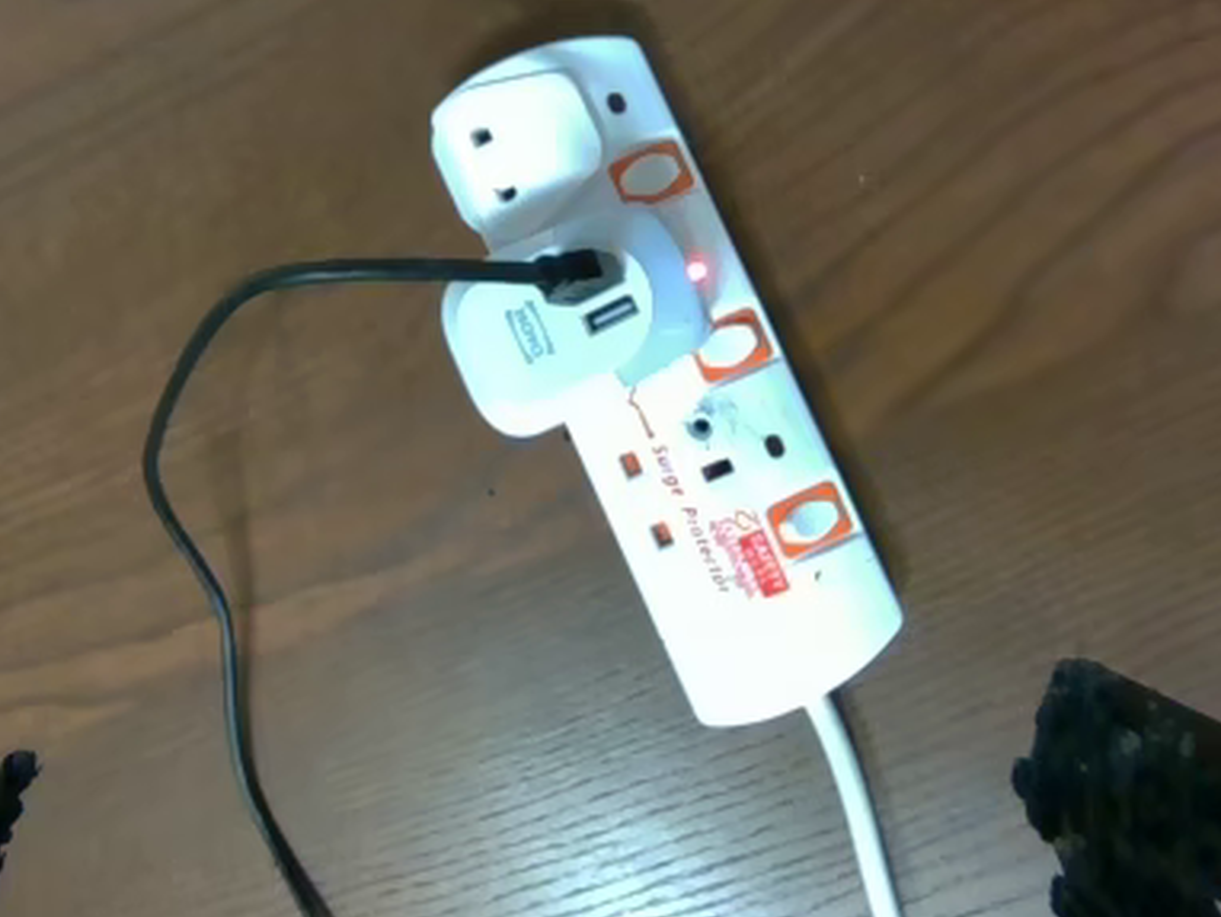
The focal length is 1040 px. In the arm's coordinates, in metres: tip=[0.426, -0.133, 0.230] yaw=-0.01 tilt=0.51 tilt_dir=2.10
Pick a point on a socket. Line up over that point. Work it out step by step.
Socket: at (736, 522)
Spot straight below the gripper: (676, 531)
Offset right in the image ≈ 0.017 m
Offset up in the image ≈ 0.003 m
Image right, in the arm's axes = (cos(yaw), sin(yaw)) = (cos(-0.01), sin(-0.01)) = (1.000, -0.010)
Image up, in the arm's axes = (-sin(yaw), cos(yaw)) = (0.010, 1.000)
Move = offset right · image right + offset up · image up = 0.017 · (1.000, -0.010) + 0.003 · (0.010, 1.000) = (0.017, 0.003) m
New position = tip + move = (0.426, -0.133) + (0.017, 0.003) = (0.443, -0.130) m
Distance to move = √(0.017² + 0.003²) = 0.017 m
Lined up to begin with (within 0.02 m)? 0.017 < 0.02, so yes
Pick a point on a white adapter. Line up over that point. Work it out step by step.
White adapter: at (544, 353)
Spot straight below the gripper: (676, 531)
Offset right in the image ≈ -0.031 m
Offset up in the image ≈ 0.050 m
Image right, in the arm's axes = (cos(yaw), sin(yaw)) = (cos(-0.01), sin(-0.01)) = (1.000, -0.010)
Image up, in the arm's axes = (-sin(yaw), cos(yaw)) = (0.010, 1.000)
Move = offset right · image right + offset up · image up = -0.031 · (1.000, -0.010) + 0.050 · (0.010, 1.000) = (-0.030, 0.050) m
New position = tip + move = (0.426, -0.133) + (-0.030, 0.050) = (0.396, -0.083) m
Distance to move = √((-0.030)² + 0.050²) = 0.058 m
Lined up to begin with (within 0.02 m)? 0.058 ≥ 0.02, so no
